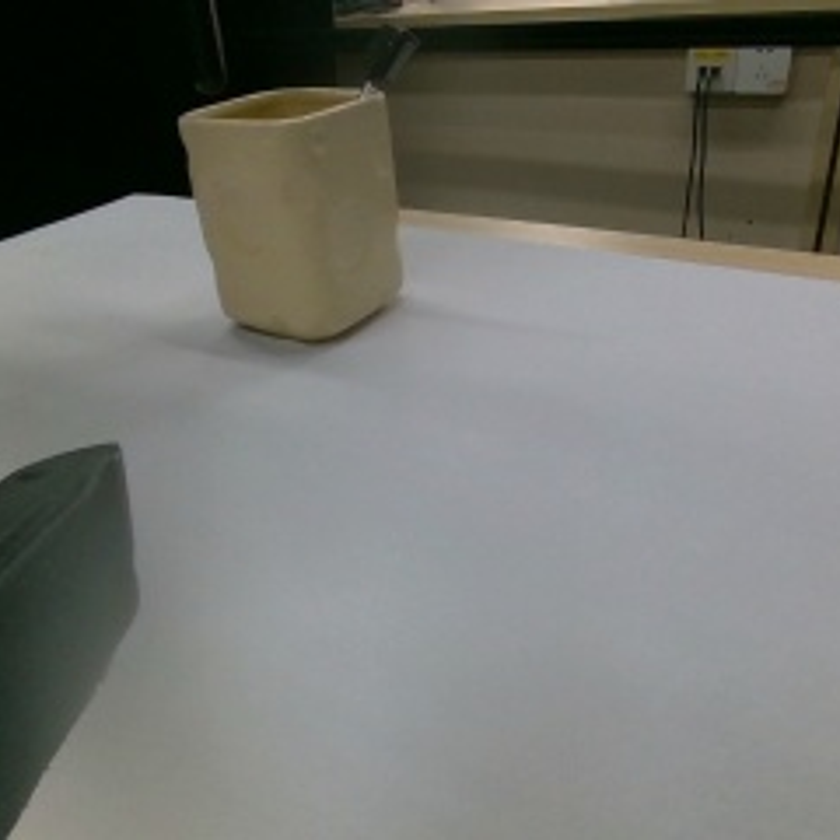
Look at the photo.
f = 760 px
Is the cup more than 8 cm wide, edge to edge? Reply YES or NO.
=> YES
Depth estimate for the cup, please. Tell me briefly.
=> It's roughly 34.2 cm from the lens.
